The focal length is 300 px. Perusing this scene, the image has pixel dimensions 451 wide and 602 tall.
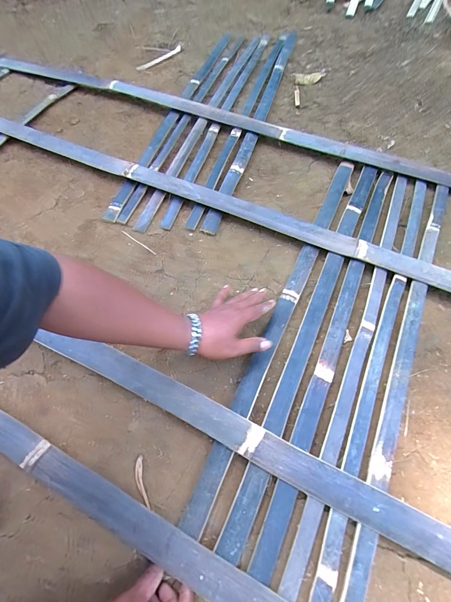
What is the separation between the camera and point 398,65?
91.9cm

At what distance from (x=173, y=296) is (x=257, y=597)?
0.45m

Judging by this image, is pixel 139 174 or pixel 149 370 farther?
pixel 139 174

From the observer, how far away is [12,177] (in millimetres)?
743

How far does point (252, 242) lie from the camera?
0.64 meters

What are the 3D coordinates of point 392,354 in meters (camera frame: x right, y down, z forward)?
(0.285, 0.091, 0.506)

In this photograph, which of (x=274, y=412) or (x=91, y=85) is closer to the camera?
(x=274, y=412)

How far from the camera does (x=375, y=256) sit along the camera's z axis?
1.867 feet

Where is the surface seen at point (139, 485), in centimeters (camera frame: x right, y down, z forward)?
(-12.6, 26.7, 43.0)

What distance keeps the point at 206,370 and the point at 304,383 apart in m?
0.17

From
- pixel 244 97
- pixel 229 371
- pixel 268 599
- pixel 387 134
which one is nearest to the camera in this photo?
pixel 268 599

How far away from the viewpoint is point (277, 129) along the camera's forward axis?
757 mm

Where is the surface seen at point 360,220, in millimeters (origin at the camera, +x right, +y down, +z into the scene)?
(291, -173, 638)

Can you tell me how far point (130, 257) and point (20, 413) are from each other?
0.34 m

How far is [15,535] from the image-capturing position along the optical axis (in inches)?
16.03

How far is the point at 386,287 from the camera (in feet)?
1.81

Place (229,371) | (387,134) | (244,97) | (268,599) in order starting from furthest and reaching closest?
(244,97), (387,134), (229,371), (268,599)

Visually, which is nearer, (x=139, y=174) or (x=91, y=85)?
(x=139, y=174)

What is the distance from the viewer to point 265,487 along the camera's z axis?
1.345ft

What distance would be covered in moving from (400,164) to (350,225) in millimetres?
219

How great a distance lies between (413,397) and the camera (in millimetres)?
485

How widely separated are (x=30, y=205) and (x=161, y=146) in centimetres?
35.0

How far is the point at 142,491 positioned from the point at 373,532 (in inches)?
12.32
